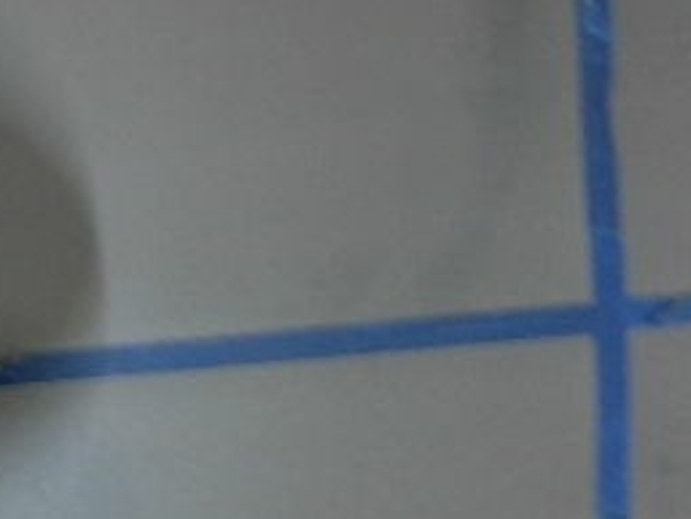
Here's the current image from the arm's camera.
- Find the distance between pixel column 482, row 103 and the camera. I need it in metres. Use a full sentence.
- The camera is separated from pixel column 482, row 103 by 0.369 m.
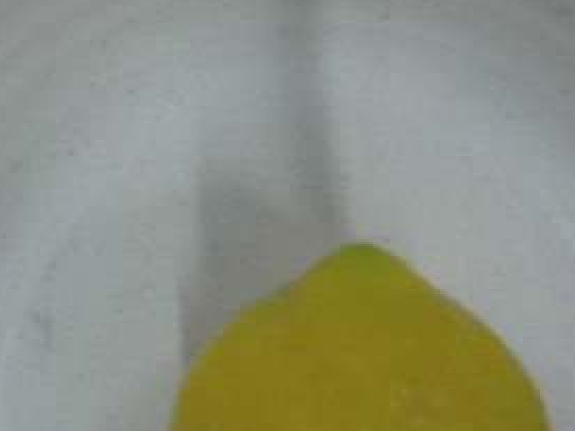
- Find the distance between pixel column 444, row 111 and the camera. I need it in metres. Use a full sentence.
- The camera is separated from pixel column 444, row 111 by 0.170 m.
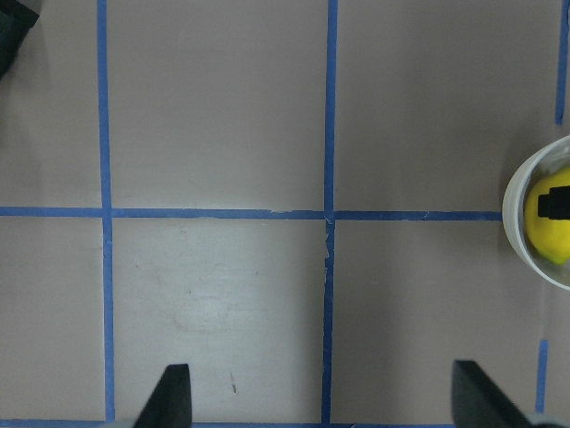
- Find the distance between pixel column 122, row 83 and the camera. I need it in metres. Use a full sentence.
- The camera is separated from pixel column 122, row 83 by 0.451 m.
